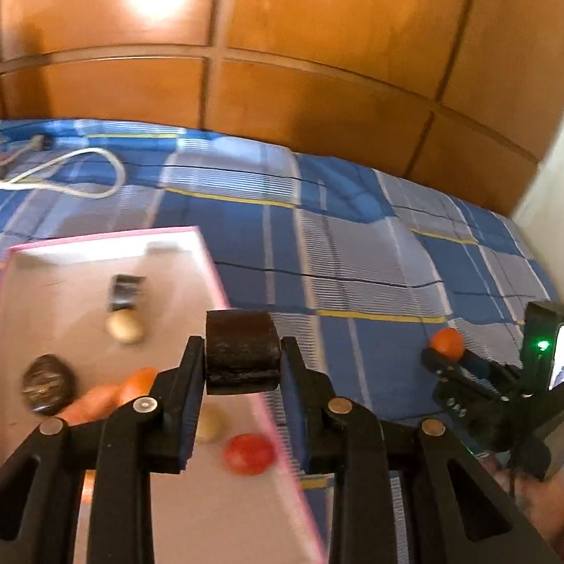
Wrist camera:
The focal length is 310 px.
Determine whether the dark brown blocky fruit at (242, 350) is wider than 6 cm.
[1] No
[2] Yes
Answer:
[1]
Compute the depth of the red tomato in camera coordinates.
[1] 17 cm
[2] 12 cm
[3] 34 cm
[4] 24 cm
Answer:
[1]
How far are the pink-edged white box at (121, 245) and the red tomato at (249, 454) from each other?
[1] 21 cm
[2] 32 cm
Answer:
[1]
The pink-edged white box and the dark round fruit at (47, 383): which one is nearer to the camera?
[1] the pink-edged white box
[2] the dark round fruit
Answer:
[2]
Straight-line distance, the dark brown blocky fruit at (242, 350) to the dark round fruit at (47, 383)?
[1] 15 cm
[2] 60 cm
[3] 119 cm
[4] 30 cm
Answer:
[1]
